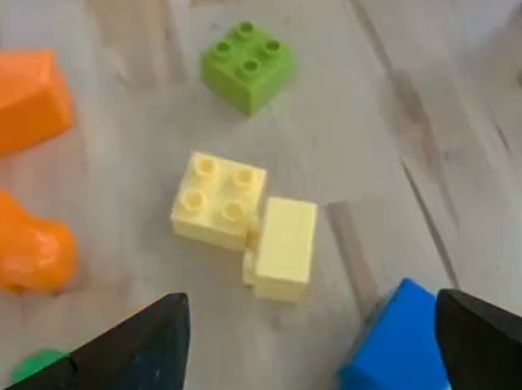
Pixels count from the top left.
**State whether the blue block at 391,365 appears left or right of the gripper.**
right

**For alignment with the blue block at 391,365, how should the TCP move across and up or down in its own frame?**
2.7 cm to the right, 4.2 cm down

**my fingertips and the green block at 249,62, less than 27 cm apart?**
yes

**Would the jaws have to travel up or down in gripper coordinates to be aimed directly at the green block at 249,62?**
up

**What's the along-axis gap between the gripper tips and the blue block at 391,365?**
approx. 4.1 cm

